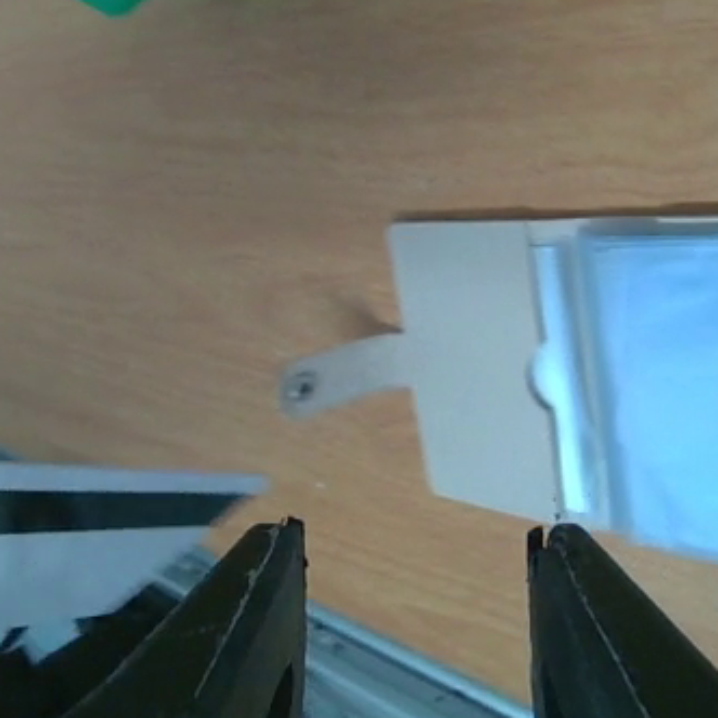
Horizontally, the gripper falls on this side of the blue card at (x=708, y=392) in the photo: left
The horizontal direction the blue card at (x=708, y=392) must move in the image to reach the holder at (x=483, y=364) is left.
